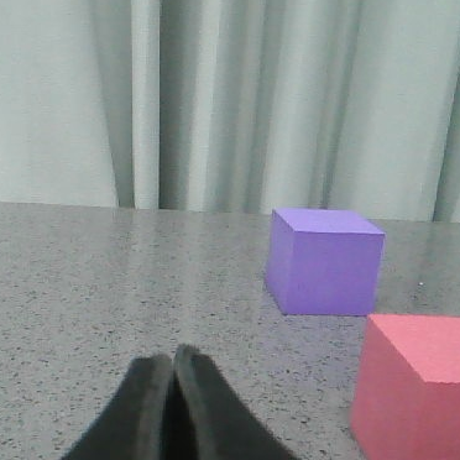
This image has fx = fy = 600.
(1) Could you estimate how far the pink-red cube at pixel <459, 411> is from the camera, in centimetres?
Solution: From the lens, the pink-red cube at pixel <459, 411> is about 22 centimetres away.
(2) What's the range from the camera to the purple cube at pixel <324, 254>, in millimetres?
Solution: The distance from the camera to the purple cube at pixel <324, 254> is 400 millimetres.
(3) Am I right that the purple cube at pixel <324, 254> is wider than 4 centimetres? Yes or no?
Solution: yes
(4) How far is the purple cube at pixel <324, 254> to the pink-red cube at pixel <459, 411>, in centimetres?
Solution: The distance from the purple cube at pixel <324, 254> to the pink-red cube at pixel <459, 411> is 19 centimetres.
